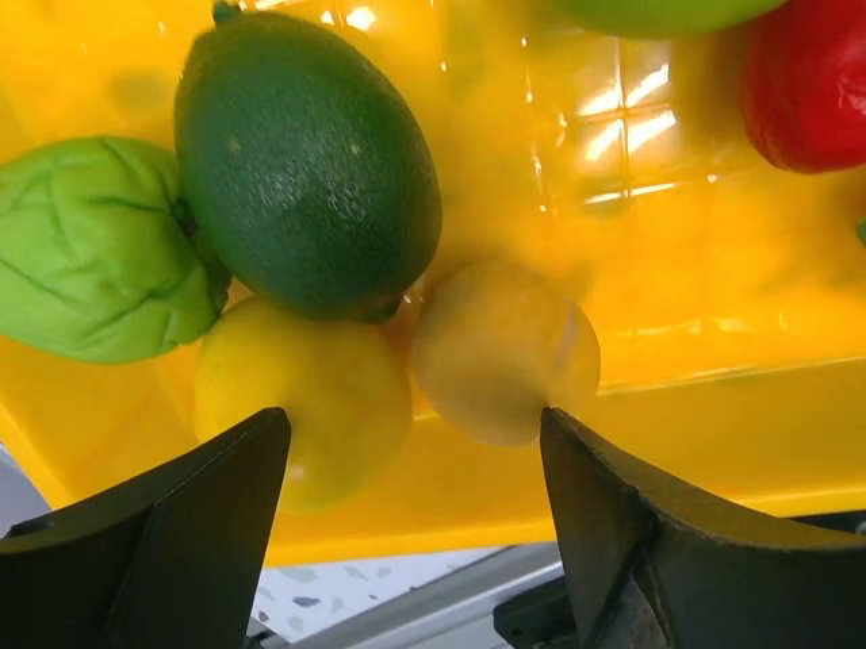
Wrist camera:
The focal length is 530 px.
Q1. Is the dark green lime less than 31 mm from the gripper's fingertips?
A1. No

Q2. Is the wrinkled light green fruit less than 180 mm from the gripper's fingertips?
A2. Yes

